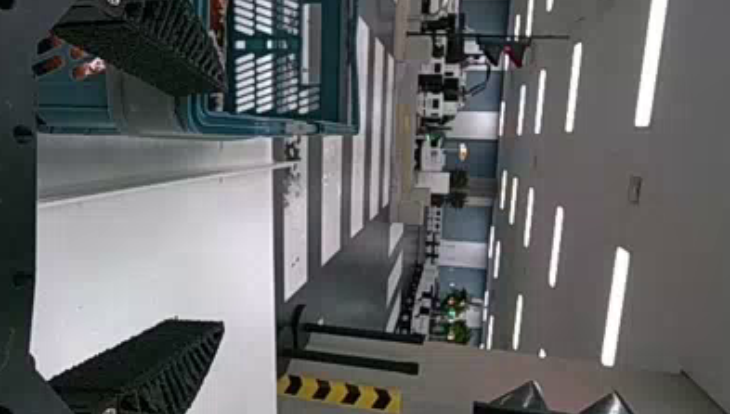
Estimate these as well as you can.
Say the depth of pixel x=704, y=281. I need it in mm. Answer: Its depth is about 2592 mm.
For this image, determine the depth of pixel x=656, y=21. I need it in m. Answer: 3.42 m from the camera.
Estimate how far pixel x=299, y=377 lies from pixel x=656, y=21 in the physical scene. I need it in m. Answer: They're about 4.11 m apart.
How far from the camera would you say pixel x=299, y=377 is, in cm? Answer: 257 cm.
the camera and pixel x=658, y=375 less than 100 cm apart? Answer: no
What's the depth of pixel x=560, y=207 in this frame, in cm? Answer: It's about 614 cm away.
